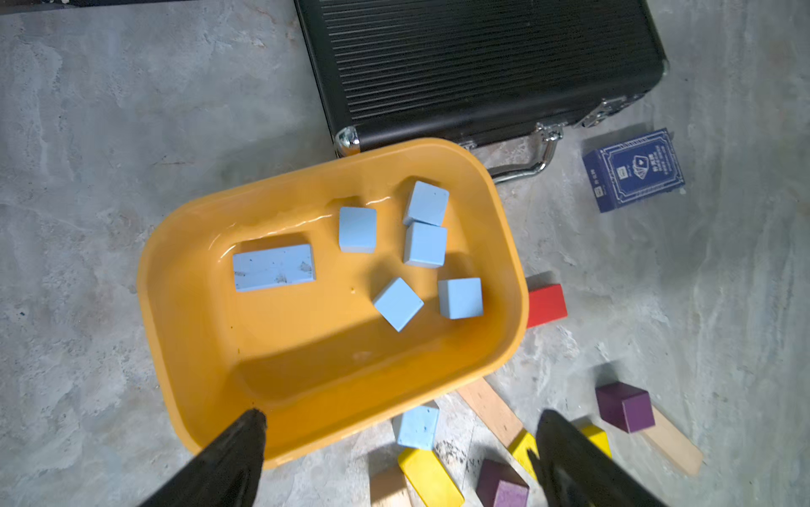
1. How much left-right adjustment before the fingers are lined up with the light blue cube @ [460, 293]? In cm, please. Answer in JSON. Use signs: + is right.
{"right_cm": 5}
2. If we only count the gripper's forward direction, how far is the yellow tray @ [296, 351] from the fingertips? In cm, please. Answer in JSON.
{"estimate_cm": 12}
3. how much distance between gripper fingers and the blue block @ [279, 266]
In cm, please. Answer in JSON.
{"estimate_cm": 17}
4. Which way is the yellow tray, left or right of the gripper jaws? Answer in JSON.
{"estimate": "left"}
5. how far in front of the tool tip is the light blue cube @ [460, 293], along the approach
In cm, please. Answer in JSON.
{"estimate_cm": 14}
